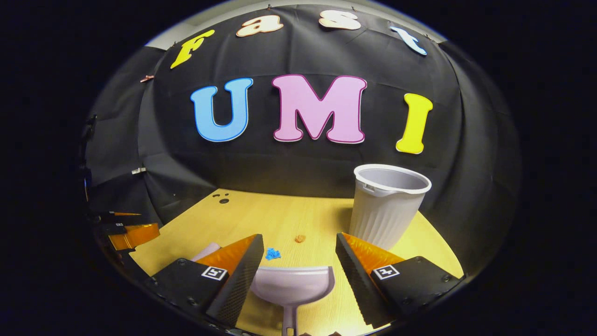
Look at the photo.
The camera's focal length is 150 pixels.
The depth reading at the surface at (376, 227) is 30.7 cm.
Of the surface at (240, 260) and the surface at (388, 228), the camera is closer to the surface at (240, 260).
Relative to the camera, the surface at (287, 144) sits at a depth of 59.1 cm.
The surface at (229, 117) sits 54.4 cm from the camera.
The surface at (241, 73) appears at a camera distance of 46.0 cm.
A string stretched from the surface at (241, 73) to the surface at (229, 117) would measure 22.9 cm.
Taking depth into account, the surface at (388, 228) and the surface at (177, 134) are 99.7 cm apart.
